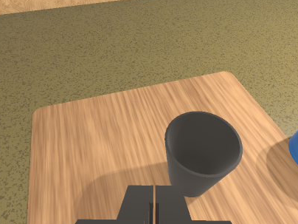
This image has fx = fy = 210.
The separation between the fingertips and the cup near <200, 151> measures 20.5cm.
